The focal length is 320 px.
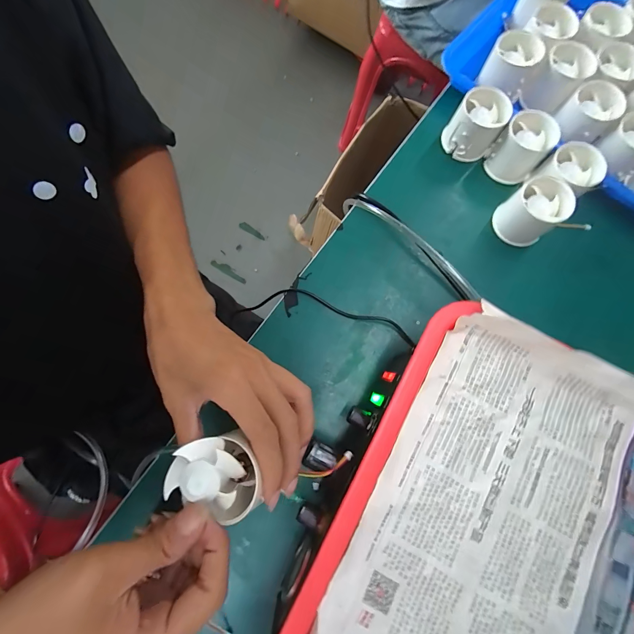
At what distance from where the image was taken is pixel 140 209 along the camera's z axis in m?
0.278

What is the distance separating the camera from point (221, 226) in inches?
44.64

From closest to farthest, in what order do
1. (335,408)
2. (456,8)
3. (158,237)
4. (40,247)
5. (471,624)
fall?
(471,624), (158,237), (335,408), (40,247), (456,8)

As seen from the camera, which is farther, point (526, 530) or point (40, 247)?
point (40, 247)

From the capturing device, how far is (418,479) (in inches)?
8.87

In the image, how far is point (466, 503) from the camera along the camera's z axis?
22.2 cm

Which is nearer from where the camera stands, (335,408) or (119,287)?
(335,408)

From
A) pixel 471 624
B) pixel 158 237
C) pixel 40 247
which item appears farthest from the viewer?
pixel 40 247

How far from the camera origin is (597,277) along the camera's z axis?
38.1 centimetres

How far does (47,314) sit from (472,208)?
0.513 meters

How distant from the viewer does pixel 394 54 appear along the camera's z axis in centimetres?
87.0

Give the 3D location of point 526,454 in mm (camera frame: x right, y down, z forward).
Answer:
(151, 99, 229)

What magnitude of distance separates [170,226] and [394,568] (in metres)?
0.321

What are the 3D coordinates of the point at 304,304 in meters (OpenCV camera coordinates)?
(-0.013, -0.013, 0.338)

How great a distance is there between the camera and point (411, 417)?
0.233 m

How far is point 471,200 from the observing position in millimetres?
372

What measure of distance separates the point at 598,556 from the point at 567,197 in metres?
0.308

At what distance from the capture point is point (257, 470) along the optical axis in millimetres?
195

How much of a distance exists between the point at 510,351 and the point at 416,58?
3.004 ft

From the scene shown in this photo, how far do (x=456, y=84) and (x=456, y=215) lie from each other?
0.569ft

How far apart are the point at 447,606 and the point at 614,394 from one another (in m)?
0.191

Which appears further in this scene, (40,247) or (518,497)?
(40,247)

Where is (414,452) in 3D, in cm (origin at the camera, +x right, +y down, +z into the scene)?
(7.0, 9.8, 22.9)
